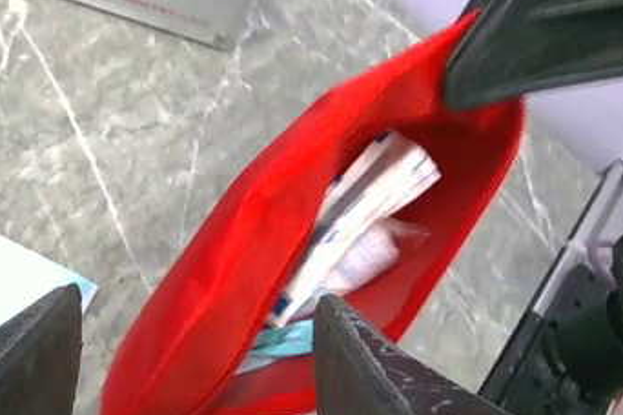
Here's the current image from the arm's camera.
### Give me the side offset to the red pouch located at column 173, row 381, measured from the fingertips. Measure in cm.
Left by 0.9 cm

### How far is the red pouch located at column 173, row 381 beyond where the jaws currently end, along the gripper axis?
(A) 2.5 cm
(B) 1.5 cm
B

